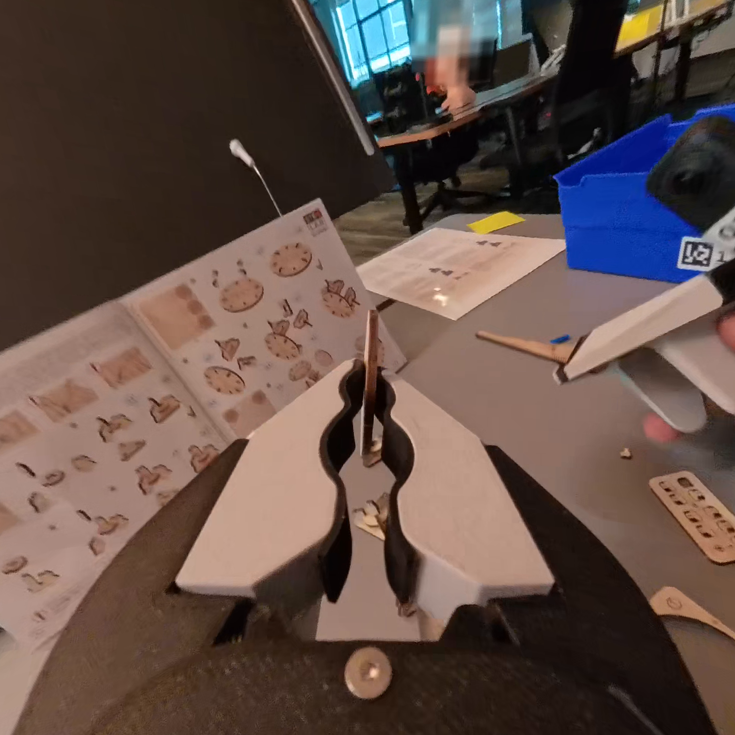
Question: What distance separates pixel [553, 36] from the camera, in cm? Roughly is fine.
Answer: About 290 centimetres.

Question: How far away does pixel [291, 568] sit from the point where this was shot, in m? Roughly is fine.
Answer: About 0.06 metres.

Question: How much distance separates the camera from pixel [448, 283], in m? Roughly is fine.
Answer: About 0.54 metres.

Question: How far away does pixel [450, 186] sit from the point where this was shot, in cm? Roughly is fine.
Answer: About 337 centimetres.

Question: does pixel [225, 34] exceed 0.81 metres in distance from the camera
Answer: No.

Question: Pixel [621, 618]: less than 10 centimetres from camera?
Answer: Yes.

